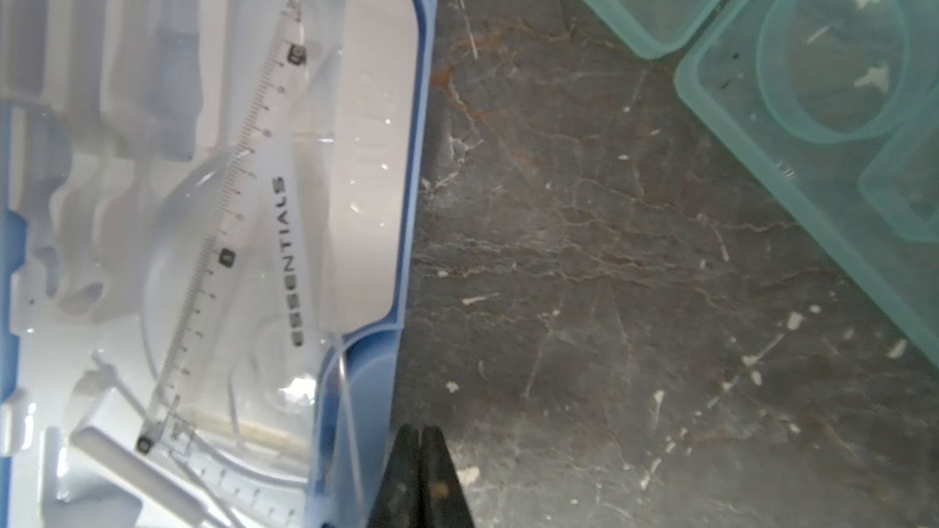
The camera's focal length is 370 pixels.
### how much distance between gripper fingers and the ruler at pixel (258, 207)
[A] 6.9 cm
[B] 11.4 cm
[A]

